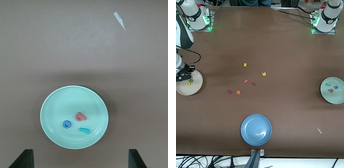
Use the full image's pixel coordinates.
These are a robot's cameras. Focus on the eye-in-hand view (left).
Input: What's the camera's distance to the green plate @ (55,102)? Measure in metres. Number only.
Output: 0.479
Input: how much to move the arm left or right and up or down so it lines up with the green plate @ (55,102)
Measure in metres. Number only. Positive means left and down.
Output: (0.097, -0.002)
